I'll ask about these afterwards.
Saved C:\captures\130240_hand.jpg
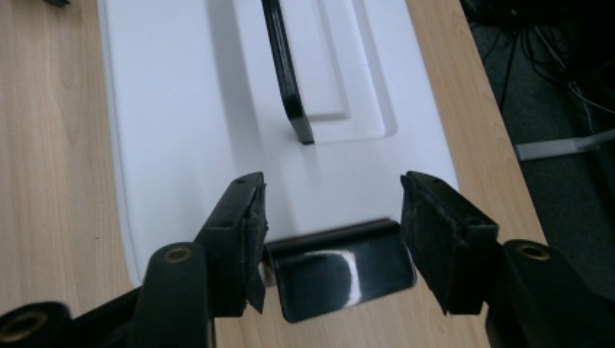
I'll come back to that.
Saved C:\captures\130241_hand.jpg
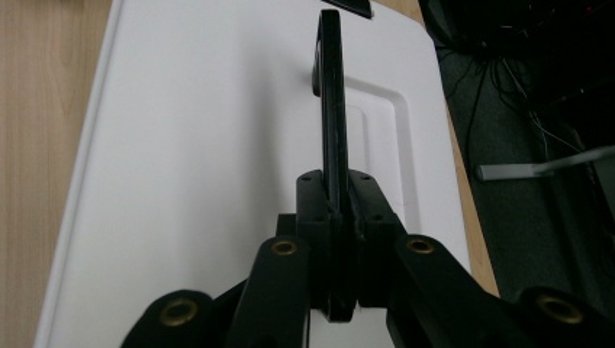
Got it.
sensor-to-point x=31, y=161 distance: 26.6 cm.
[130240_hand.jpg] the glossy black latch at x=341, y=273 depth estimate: 14.2 cm.
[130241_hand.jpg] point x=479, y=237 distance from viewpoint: 43.7 cm.
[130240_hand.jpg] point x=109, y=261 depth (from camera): 24.5 cm.
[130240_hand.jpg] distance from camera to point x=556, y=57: 141.6 cm.
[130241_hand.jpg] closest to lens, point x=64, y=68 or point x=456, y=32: Point x=64, y=68.
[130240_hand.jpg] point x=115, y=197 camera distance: 25.7 cm.
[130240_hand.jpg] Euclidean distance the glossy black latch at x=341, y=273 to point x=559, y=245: 145.2 cm.
